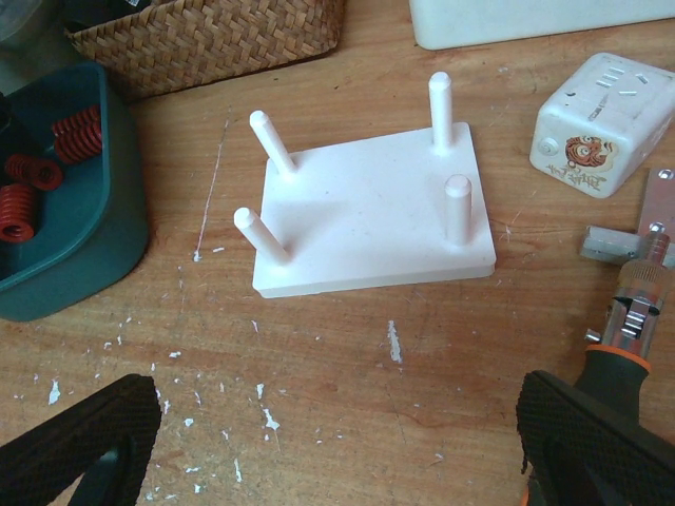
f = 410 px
I want to know how far the point at (393, 395) is from the camera. 23.7cm.
Tell which is farther away: the point at (372, 247) or the point at (508, 374). The point at (372, 247).
Work out which of the point at (407, 280) and the point at (218, 52) is closer to the camera. The point at (407, 280).
What is the distance between the camera and the point at (446, 170)? 28.5cm.
Guess how far the point at (17, 258) is from the lens. 37.8cm.
